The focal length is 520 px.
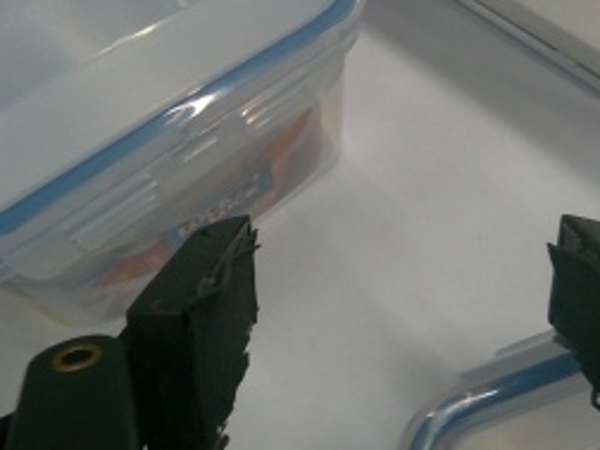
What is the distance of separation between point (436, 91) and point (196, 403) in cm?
16.3

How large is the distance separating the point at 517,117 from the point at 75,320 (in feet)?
0.550

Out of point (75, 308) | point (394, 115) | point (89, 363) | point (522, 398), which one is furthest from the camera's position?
point (394, 115)

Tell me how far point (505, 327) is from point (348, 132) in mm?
89

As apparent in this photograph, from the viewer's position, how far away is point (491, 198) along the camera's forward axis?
0.173 metres

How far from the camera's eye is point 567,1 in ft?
0.648

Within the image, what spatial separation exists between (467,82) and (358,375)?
0.403ft

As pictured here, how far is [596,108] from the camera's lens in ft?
0.618

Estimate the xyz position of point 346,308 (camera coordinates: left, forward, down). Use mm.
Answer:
(-15, 159, 26)

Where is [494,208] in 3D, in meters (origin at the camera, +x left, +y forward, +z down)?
(-0.067, 0.172, -0.006)

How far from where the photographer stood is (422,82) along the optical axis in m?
0.201

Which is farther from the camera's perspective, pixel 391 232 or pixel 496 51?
pixel 496 51

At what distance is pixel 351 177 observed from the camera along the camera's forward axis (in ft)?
0.597

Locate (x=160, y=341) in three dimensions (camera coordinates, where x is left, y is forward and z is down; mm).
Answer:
(18, 69, 15)

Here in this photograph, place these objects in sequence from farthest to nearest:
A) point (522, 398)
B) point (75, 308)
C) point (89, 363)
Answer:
point (75, 308)
point (522, 398)
point (89, 363)

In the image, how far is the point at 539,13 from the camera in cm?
19.5

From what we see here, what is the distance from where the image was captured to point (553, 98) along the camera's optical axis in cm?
19.2

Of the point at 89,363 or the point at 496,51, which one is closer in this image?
the point at 89,363

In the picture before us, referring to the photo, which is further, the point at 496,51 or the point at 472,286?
the point at 496,51

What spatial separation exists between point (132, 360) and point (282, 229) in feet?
0.347

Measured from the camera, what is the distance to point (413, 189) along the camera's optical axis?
17.8 centimetres

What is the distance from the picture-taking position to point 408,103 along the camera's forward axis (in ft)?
0.643

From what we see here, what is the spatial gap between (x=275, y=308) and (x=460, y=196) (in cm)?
7.4
